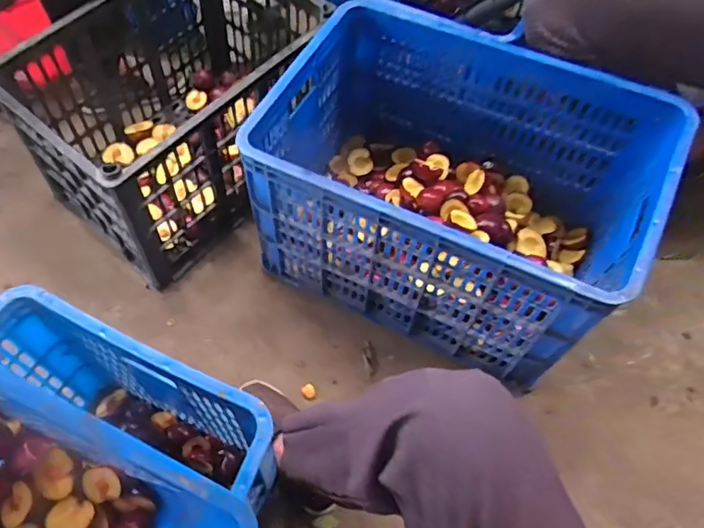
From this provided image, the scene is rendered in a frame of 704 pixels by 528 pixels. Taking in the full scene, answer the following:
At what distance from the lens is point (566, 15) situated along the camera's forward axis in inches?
34.03

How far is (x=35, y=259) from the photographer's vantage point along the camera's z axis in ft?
3.30

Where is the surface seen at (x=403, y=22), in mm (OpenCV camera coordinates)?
(75, -376, 933)

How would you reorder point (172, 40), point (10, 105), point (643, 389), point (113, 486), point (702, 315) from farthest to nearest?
point (172, 40) → point (702, 315) → point (643, 389) → point (10, 105) → point (113, 486)

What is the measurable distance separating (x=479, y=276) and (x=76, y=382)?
605 millimetres

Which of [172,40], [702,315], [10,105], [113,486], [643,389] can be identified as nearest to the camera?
[113,486]

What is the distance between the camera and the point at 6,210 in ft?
3.40

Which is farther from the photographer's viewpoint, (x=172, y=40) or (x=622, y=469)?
(x=172, y=40)

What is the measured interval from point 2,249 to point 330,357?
67.9cm

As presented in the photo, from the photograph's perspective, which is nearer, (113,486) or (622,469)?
(113,486)

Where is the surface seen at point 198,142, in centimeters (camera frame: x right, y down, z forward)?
(-24.6, -18.9, 87.0)

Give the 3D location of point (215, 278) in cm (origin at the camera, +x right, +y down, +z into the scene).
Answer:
(-25.5, 3.0, 99.1)

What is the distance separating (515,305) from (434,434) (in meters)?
0.37

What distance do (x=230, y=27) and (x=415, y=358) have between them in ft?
2.50

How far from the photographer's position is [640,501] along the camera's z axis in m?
0.82

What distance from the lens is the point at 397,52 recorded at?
0.99 meters

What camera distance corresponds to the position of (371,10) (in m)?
0.94

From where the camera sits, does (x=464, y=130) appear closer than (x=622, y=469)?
No

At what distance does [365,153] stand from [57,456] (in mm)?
817

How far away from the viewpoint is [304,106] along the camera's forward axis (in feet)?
3.07

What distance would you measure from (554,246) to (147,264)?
0.72 meters

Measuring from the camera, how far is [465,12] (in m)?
1.09

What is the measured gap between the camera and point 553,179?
1047 millimetres
